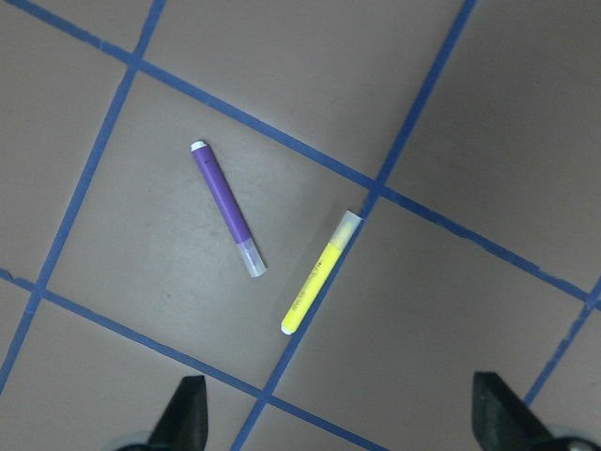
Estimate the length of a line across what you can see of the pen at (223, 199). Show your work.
True size ≈ 13.2 cm
Edge pixels: (196, 141), (260, 275)
Apparent size = √((260 − 196)² + (275 − 141)²) = 148 px
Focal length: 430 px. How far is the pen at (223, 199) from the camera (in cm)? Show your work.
Distance = focal length × true size / apparent size = 430 × 13.2 / 148 = 38.4 cm
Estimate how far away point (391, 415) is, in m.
0.429
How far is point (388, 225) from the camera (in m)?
0.395
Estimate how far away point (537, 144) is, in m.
0.383
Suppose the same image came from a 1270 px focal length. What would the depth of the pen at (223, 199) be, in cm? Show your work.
Distance = focal length × true size / apparent size = 1270 × 13.2 / 148 = 113.3 cm
